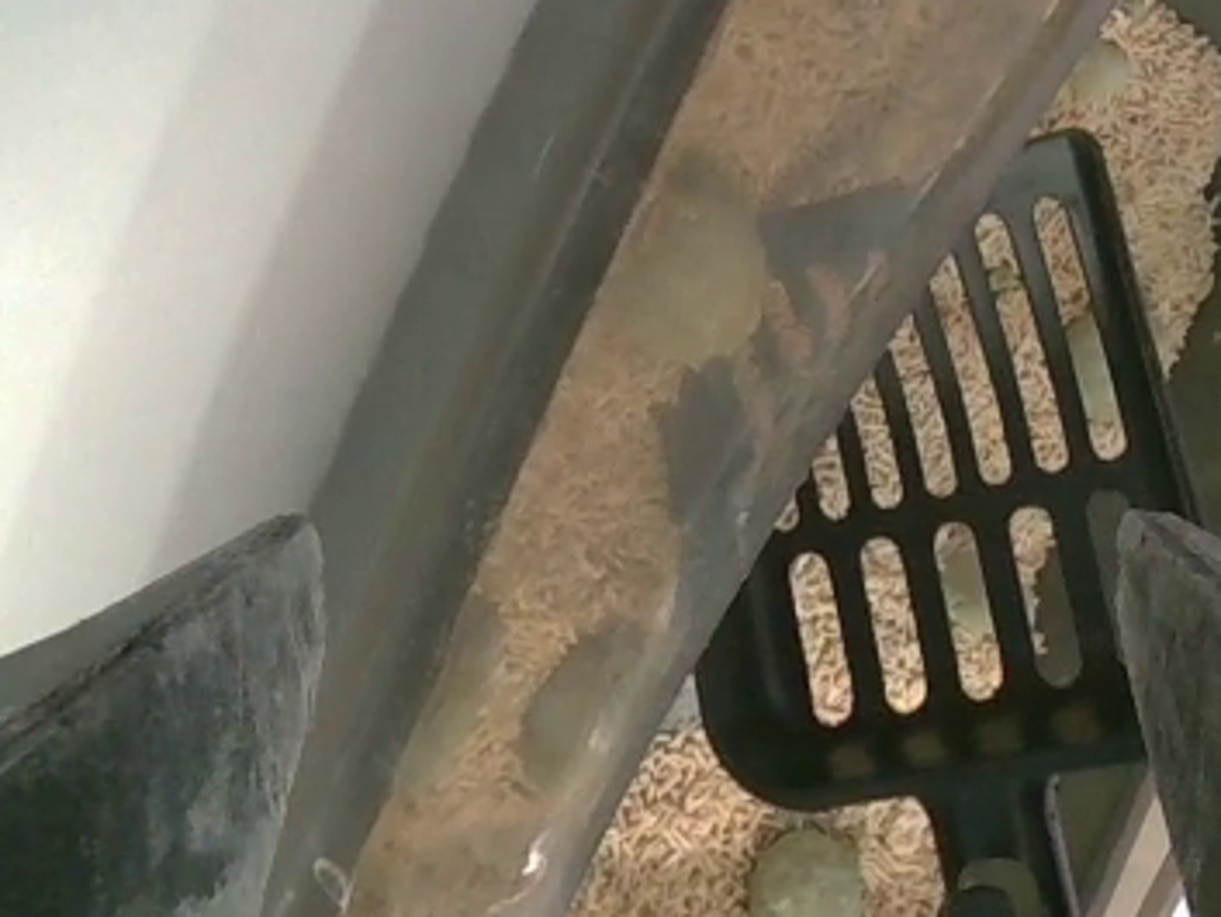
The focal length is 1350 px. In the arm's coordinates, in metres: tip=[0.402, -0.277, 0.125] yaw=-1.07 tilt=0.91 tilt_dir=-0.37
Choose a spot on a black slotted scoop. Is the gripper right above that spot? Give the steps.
Black slotted scoop: pixel (977, 749)
Where the gripper would land: (419, 418)
Offset right in the image ≈ 0.083 m
Offset up in the image ≈ -0.076 m
Image right, in the arm's axes = (cos(yaw), sin(yaw)) = (cos(-1.07), sin(-1.07)) = (0.480, -0.877)
Image up, in the arm's axes = (-sin(yaw), cos(yaw)) = (0.877, 0.480)
Move = offset right × image right + offset up × image up = 0.083 × (0.480, -0.877) + (-0.076) × (0.877, 0.480) = (-0.027, -0.109) m
New position = tip + move = (0.402, -0.277) + (-0.027, -0.109) = (0.375, -0.386) m
Distance to move = √((-0.027)² + (-0.109)²) = 0.112 m
Lined up (within 0.02 m)? 0.112 ≥ 0.02, so no
